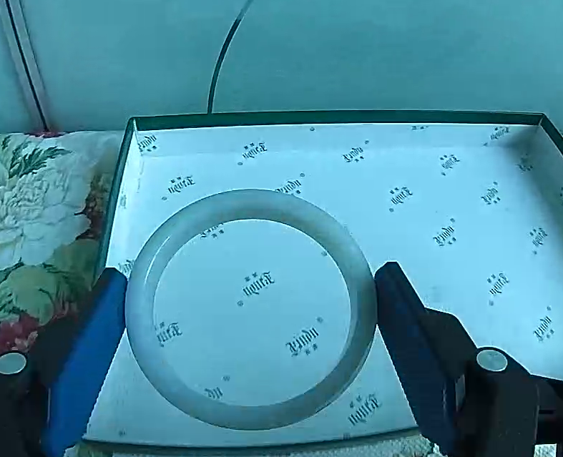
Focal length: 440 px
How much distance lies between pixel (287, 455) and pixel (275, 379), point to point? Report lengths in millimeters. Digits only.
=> 41
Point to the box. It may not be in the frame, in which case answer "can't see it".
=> (554, 143)
